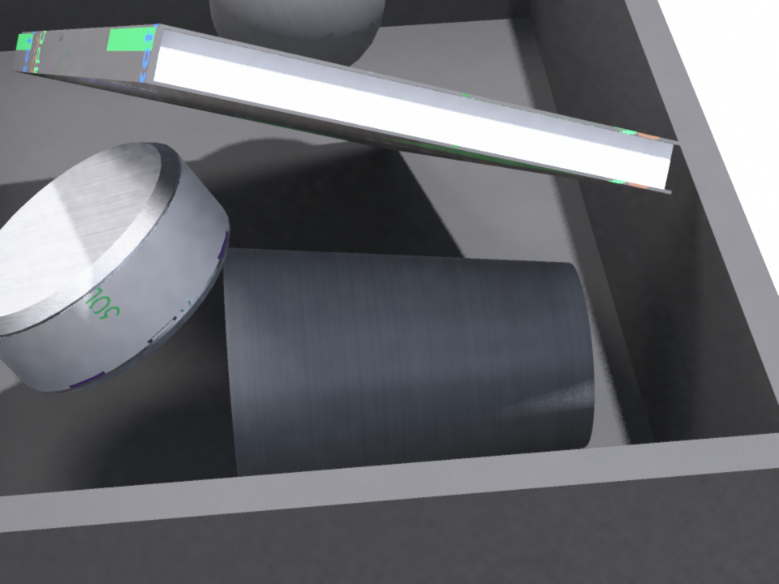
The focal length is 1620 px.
Q: From the camera's point of view, which is nearer: the cup at pixel (402, 358) or pixel (705, 84)?
A: The cup at pixel (402, 358)
Q: how about the can at pixel (106, 266), is it farther than 70 centimeters from the camera
A: No
Q: Measure how far the cup at pixel (402, 358) and the can at pixel (106, 266) are from each other. Measure in cm. Roughly is fine.
A: Approx. 9 centimeters
Q: At what distance from the camera does the book at pixel (341, 102) appear in cm? Roughly is fine.
A: Approx. 44 centimeters
Q: For pixel (305, 465) and pixel (527, 100), whose distance to the camera is larger?
A: Pixel (527, 100)
